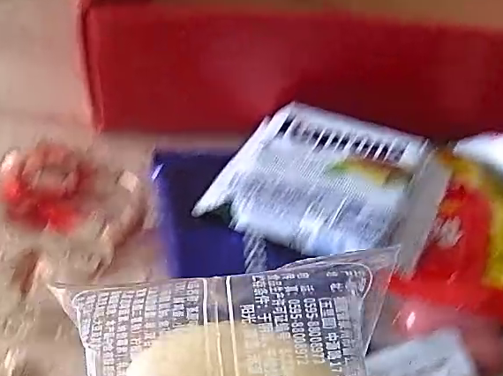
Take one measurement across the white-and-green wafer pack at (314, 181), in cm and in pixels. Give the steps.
Actual size: about 8.1 cm
Opposite edges: (233, 158), (435, 216)
Apparent size = sqrt((435 - 233)^2 + (216 - 158)^2) = 210 px
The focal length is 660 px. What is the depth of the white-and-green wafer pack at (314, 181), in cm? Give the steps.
Depth = focal length * actual size / apparent size = 660 * 8.1 / 210 = 25.5 cm
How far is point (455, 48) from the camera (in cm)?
25.9
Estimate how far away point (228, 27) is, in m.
0.25
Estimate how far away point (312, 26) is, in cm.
24.9
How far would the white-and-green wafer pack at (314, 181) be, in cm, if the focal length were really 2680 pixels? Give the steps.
Depth = focal length * actual size / apparent size = 2680 * 8.1 / 210 = 103.4 cm
